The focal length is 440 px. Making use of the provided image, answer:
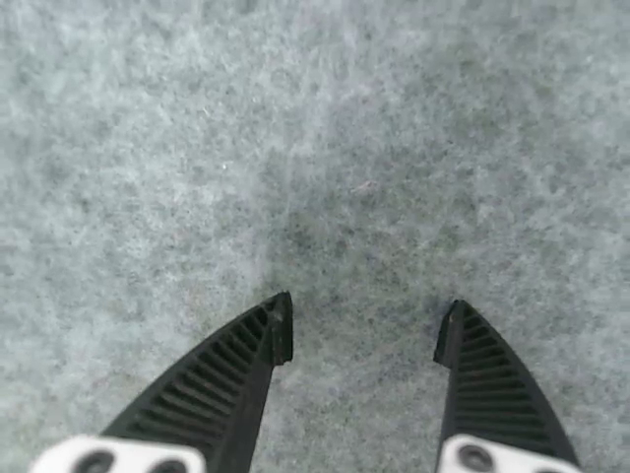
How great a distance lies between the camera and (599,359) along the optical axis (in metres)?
0.12

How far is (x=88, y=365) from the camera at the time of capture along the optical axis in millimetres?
129

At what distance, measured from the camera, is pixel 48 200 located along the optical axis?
0.409 feet

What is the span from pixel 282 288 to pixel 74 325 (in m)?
0.06

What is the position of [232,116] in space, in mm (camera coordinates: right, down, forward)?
(-25, -33, 121)

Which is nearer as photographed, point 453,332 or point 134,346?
point 453,332

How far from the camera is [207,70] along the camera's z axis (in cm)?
12.0

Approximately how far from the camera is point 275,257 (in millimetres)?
123

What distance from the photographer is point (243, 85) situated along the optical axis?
4.71 inches

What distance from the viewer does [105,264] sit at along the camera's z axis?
4.95 inches

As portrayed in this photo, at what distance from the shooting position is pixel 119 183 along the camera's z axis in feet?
0.41

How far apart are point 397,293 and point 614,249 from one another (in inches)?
2.34

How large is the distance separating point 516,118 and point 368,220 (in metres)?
0.05

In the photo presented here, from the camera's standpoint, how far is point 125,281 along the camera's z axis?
4.96 inches

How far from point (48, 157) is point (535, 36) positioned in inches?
5.28

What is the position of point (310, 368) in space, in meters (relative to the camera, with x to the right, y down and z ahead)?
(-0.004, 0.037, 0.127)

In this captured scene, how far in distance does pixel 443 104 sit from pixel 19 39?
0.381 ft

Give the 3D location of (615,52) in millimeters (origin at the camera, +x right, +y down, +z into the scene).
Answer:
(75, -47, 114)

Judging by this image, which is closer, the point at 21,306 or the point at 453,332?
the point at 453,332

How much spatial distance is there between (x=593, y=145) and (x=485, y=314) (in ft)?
0.17
